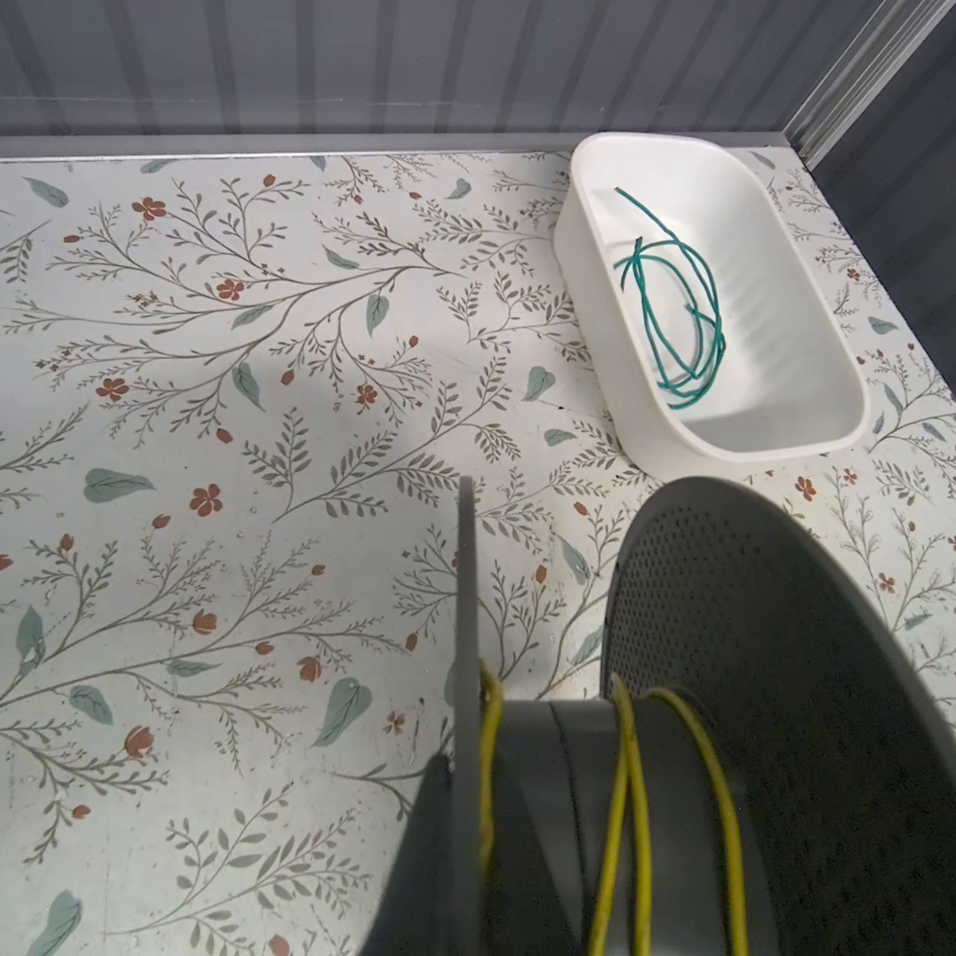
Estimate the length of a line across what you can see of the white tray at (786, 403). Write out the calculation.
Real span ≈ 16.9 cm
Opposite edges: (584, 337), (801, 262)
Apparent span = √((801 - 584)² + (337 - 262)²) = 230 px
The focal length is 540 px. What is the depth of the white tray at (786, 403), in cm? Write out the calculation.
Depth = focal length × real span / apparent span = 540 × 16.9 / 230 = 39.7 cm
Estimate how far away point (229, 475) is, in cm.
29.6
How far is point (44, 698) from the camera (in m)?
0.239
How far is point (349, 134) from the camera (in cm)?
42.2
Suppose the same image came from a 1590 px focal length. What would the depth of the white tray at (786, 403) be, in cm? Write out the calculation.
Depth = focal length × real span / apparent span = 1590 × 16.9 / 230 = 116.8 cm
